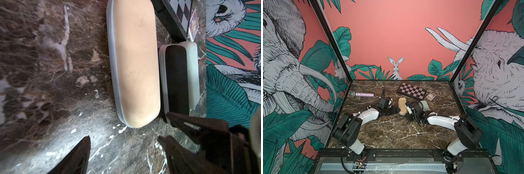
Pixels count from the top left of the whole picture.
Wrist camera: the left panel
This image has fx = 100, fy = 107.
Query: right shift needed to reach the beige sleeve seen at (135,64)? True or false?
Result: true
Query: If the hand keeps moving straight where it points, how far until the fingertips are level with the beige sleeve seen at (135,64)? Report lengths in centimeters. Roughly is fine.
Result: Looks like 6 centimeters.
